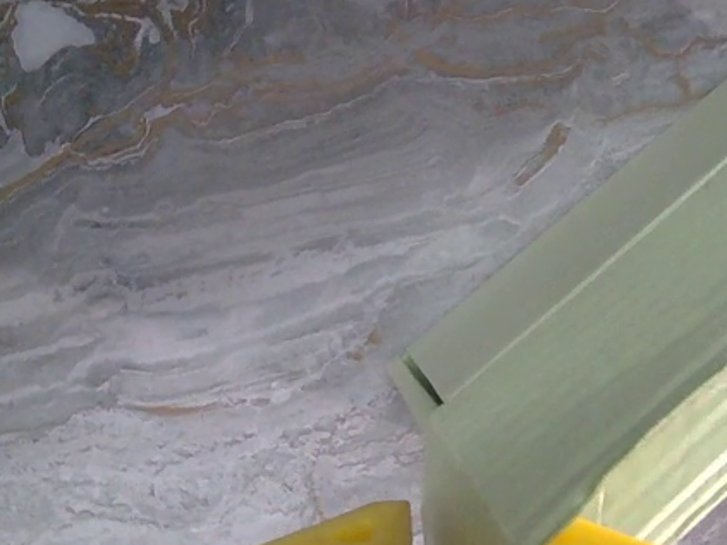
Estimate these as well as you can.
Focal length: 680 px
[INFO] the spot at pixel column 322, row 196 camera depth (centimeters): 20.6
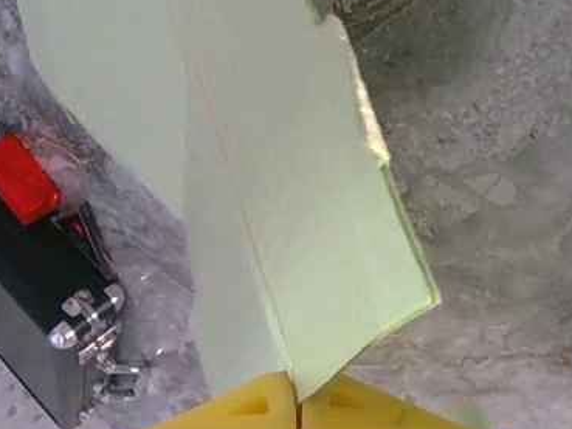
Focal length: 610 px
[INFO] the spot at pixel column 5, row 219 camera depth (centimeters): 46.8
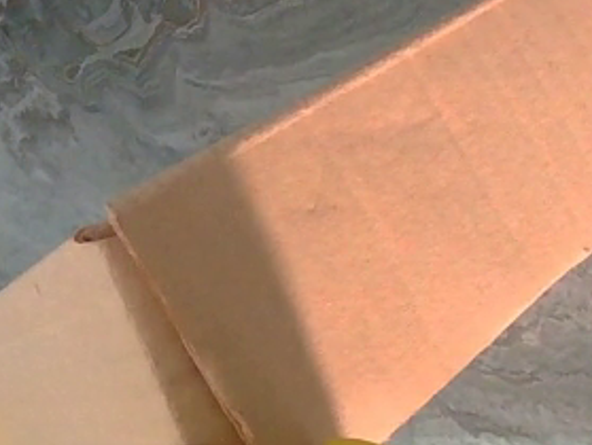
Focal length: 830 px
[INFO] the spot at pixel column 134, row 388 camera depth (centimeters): 9.9
